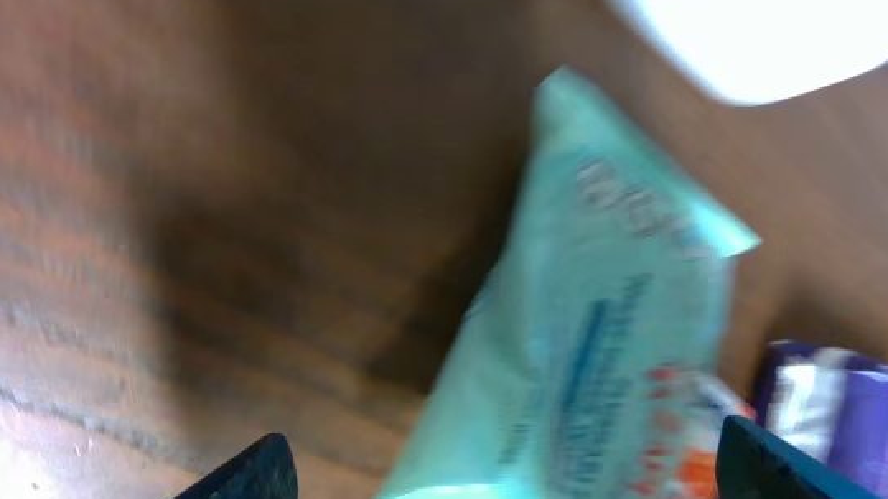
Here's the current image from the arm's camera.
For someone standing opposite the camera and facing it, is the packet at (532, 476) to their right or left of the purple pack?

right

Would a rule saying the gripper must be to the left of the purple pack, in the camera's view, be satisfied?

yes

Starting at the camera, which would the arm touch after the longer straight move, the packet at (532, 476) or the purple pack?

the purple pack

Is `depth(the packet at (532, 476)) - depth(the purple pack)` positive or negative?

negative

